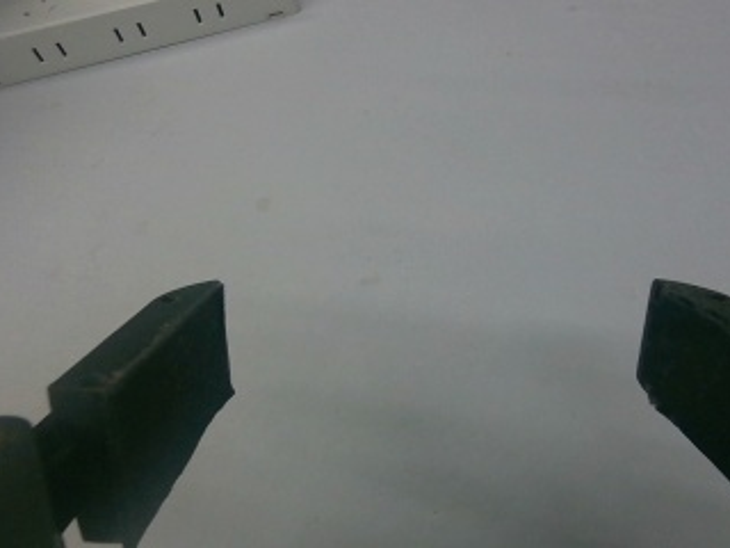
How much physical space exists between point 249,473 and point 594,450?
0.086 m

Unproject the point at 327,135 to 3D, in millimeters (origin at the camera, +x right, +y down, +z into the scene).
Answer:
(-16, -59, 212)

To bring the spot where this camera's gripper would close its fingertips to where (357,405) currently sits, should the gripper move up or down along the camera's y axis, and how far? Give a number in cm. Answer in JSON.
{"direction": "down", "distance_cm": 2.9}

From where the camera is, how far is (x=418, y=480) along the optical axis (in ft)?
0.393

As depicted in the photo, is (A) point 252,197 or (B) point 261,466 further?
(A) point 252,197

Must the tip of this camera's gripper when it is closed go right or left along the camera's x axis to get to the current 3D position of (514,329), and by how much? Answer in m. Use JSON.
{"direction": "right", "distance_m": 0.029}

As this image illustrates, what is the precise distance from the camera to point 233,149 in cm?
21.6

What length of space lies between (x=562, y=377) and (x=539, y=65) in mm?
153

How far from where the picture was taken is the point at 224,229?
0.186 metres

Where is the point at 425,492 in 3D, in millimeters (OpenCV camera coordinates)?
(15, 52, 118)

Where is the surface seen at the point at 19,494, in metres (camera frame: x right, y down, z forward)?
(-0.036, 0.023, 0.053)

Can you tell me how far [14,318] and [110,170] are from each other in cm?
7.7

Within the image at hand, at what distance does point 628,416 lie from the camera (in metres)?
0.120

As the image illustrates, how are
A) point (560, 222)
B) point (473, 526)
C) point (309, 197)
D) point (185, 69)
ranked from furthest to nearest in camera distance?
point (185, 69), point (309, 197), point (560, 222), point (473, 526)

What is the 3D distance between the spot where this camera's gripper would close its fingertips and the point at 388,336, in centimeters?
3.7

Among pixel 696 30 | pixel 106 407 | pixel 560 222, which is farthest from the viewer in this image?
pixel 696 30

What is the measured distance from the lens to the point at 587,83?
205 millimetres

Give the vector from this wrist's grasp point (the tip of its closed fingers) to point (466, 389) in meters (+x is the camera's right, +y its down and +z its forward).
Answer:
(0.013, 0.024, 0.020)

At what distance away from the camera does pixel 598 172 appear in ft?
0.566

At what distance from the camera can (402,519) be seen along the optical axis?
0.377 ft

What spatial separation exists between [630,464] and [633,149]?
0.381 feet

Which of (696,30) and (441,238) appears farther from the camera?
(696,30)

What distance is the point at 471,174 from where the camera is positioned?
18.2 cm

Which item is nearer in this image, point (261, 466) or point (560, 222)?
point (261, 466)

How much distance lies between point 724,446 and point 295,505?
92 mm

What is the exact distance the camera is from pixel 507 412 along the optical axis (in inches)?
4.97

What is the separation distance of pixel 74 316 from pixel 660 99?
0.233 meters
